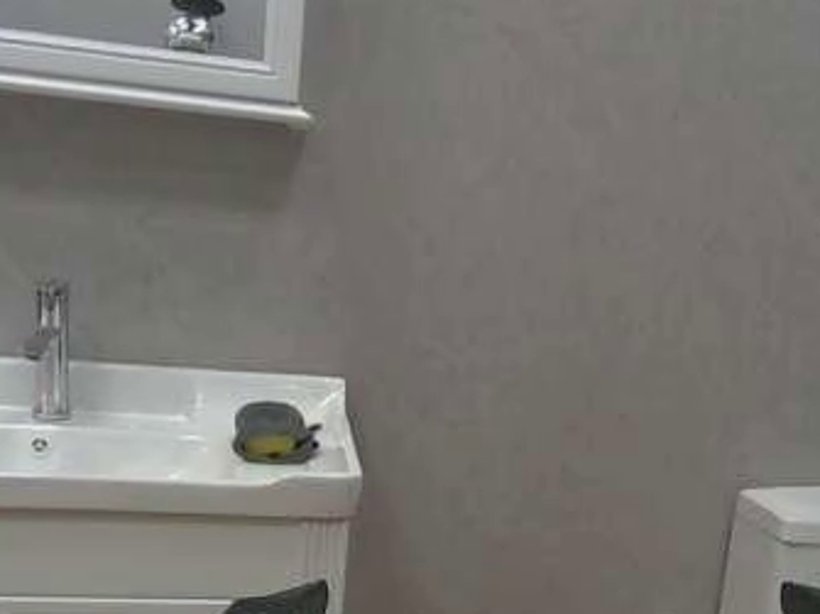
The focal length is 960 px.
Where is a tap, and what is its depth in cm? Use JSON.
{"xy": [45, 348], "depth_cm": 128.8}
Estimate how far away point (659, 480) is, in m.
1.62
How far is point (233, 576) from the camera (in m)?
1.01
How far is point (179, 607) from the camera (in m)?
1.01
